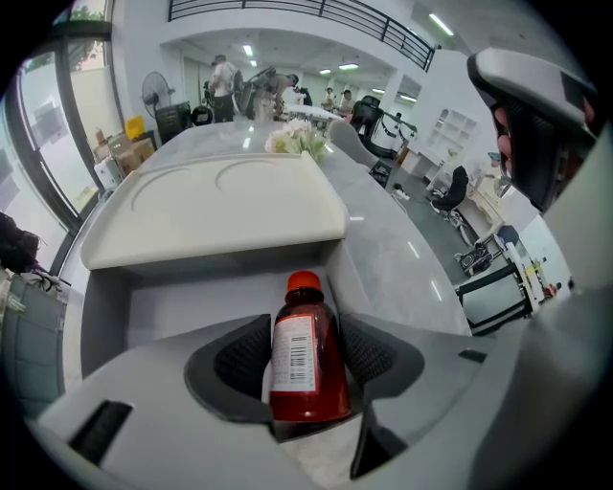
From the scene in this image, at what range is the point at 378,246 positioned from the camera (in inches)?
8.24

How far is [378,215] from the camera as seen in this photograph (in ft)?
0.841

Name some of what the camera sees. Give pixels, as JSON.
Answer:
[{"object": "small dark-red bottle", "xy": [304, 352]}]

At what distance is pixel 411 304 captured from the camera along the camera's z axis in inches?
6.32

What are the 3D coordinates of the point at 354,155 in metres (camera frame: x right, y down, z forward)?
(0.338, -0.609, 0.863)

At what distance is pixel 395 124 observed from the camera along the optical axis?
7.881ft

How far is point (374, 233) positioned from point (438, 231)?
2.345m

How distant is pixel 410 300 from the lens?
16.4 cm

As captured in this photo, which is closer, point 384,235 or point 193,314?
point 193,314

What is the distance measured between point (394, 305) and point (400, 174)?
11.294 ft

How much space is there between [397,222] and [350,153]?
32.23 inches

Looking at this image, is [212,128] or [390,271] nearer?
[390,271]

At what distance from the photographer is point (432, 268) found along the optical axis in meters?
0.203

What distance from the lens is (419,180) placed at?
105.55 inches

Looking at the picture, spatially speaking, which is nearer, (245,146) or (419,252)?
(419,252)

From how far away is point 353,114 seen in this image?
1.780 meters

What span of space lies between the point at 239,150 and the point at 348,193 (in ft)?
1.056

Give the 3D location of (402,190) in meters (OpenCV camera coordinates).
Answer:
(1.601, -0.890, 2.032)
